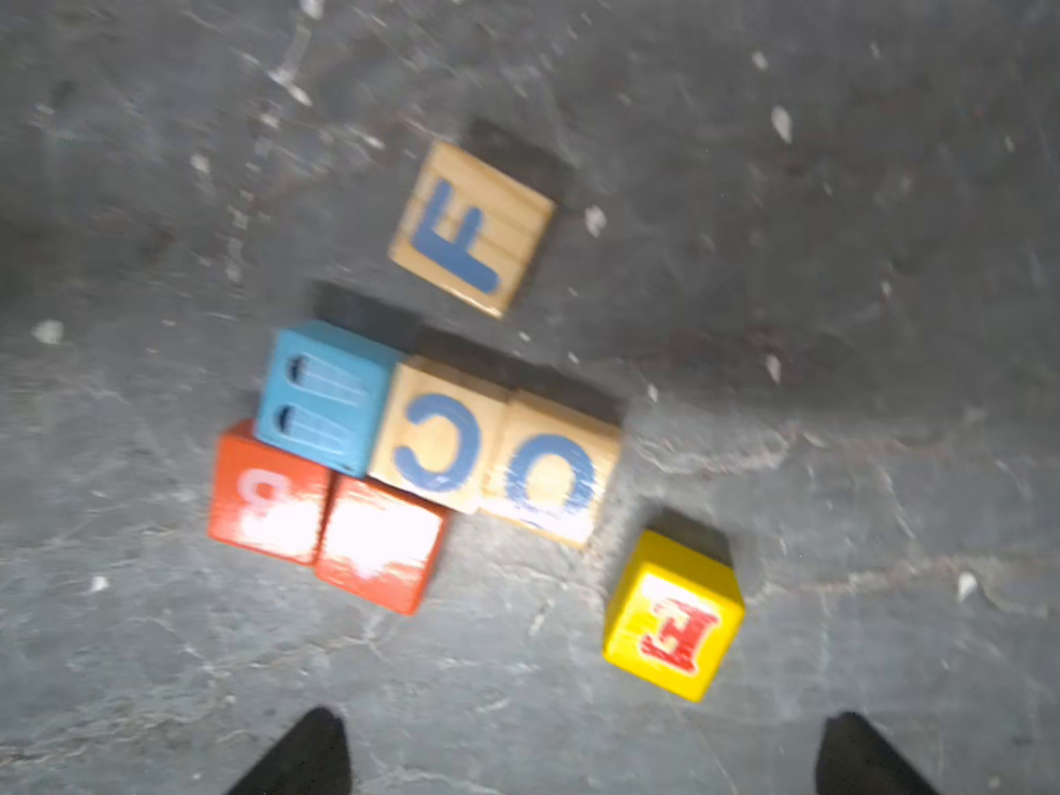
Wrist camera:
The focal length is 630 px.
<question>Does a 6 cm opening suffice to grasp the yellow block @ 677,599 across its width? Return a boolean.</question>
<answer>true</answer>
